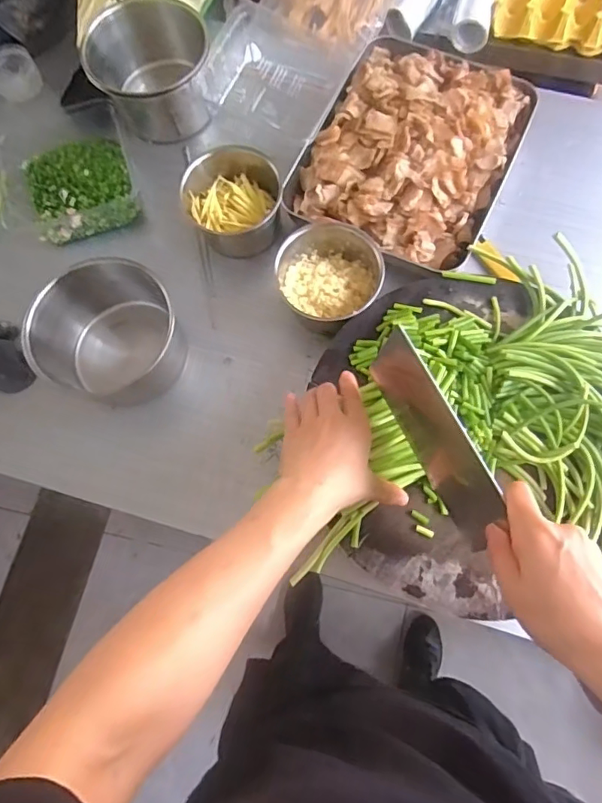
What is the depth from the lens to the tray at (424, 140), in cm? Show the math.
Edge pixels: (469, 60), (383, 252)
True size across the line of sight ≈ 26.1 cm
Apparent size = sqrt((469 - 383)^2 + (252 - 60)^2) = 210 px
Focal length ≈ 510 px
Distance = focal length * true size / apparent size = 510 * 26.1 / 210 = 63.4 cm
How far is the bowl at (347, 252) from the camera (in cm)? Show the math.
Edge pixels: (286, 304), (371, 239)
True size across the line of sight ≈ 12.3 cm
Apparent size = sqrt((371 - 286)^2 + (304 - 239)^2) = 107 px
Distance = focal length * true size / apparent size = 510 * 12.3 / 107 = 58.6 cm
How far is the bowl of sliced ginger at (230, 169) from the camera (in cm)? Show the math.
Edge pixels: (231, 144), (231, 258)
True size across the line of sight ≈ 13.7 cm
Apparent size = 258 - 144 = 114 px
Distance = focal length * true size / apparent size = 510 * 13.7 / 114 = 61.3 cm
